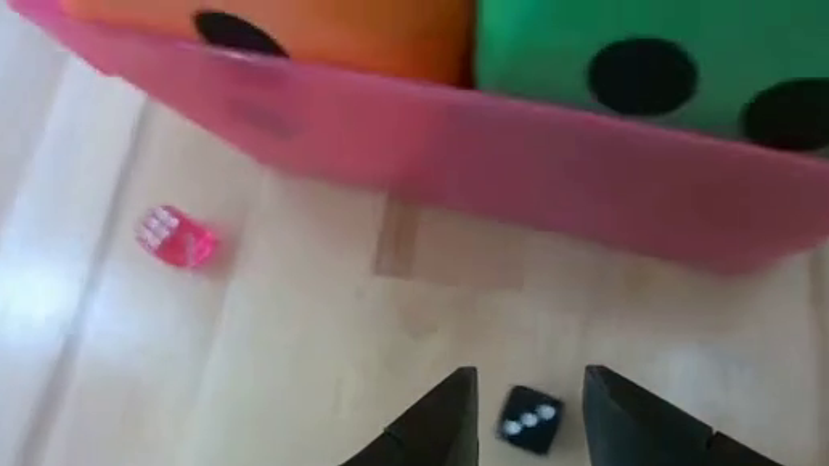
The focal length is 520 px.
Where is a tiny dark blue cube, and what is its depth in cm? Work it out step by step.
Location: (530, 415)
Edge pixels: (519, 448), (540, 392)
Span in the image = sqrt((540 - 519)**2 + (448 - 392)**2) = 60 px
Actual span ~ 1.4 cm
Depth = focal length * actual span / span in the image = 520 * 1.4 / 60 = 12.1 cm
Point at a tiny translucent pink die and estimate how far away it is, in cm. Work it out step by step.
Location: (172, 235)
Edge pixels: (162, 261), (189, 217)
Span in the image = sqrt((189 - 162)**2 + (261 - 217)**2) = 52 px
Actual span ~ 1.5 cm
Depth = focal length * actual span / span in the image = 520 * 1.5 / 52 = 15.0 cm
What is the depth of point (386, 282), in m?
0.147
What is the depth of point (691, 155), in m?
0.077
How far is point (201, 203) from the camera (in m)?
0.163
